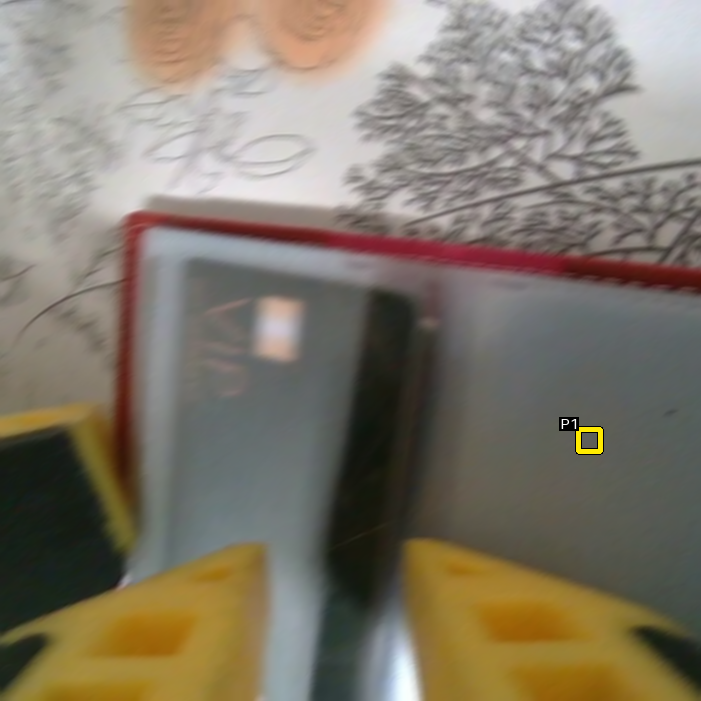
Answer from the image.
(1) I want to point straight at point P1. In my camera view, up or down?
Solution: up
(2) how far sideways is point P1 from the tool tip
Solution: right 0.037 meters
